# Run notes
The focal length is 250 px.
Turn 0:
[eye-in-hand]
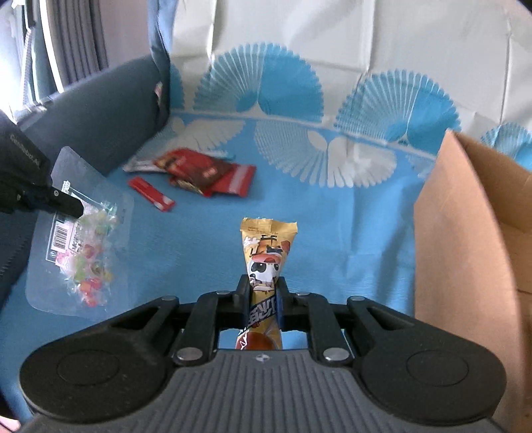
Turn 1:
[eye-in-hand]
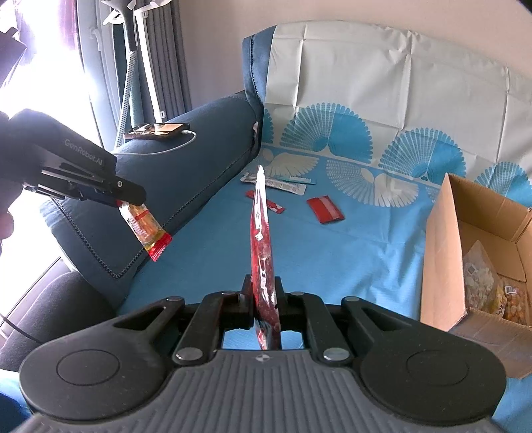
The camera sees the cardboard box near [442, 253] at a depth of 331 mm.
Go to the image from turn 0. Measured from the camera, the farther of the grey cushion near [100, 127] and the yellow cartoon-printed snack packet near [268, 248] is the grey cushion.
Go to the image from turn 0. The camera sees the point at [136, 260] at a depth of 266 mm.
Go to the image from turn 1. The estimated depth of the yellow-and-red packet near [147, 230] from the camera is 210 mm.
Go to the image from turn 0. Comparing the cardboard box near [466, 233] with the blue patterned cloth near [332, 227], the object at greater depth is the blue patterned cloth.
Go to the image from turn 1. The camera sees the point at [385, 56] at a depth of 505 mm.
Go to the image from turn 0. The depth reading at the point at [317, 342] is 61 mm.
